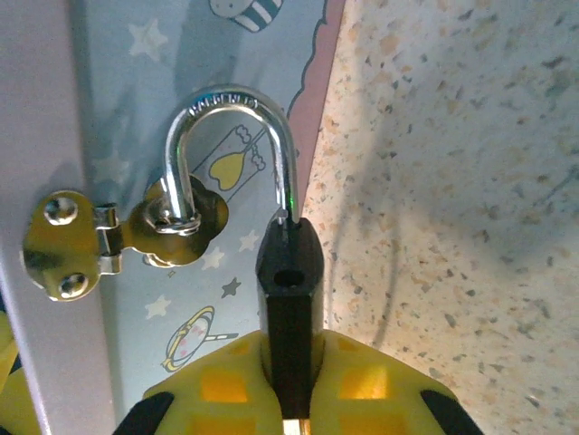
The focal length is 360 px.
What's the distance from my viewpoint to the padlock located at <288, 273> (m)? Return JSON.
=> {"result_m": 0.068}
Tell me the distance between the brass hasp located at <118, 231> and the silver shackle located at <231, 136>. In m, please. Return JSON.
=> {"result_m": 0.032}
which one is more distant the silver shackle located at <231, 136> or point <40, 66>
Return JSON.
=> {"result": "silver shackle located at <231, 136>"}
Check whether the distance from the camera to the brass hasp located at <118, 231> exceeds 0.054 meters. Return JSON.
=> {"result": true}
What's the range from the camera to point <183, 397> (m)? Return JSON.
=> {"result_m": 0.065}
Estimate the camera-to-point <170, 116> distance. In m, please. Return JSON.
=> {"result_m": 0.072}
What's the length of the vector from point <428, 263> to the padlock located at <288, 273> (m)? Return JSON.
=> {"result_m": 0.035}
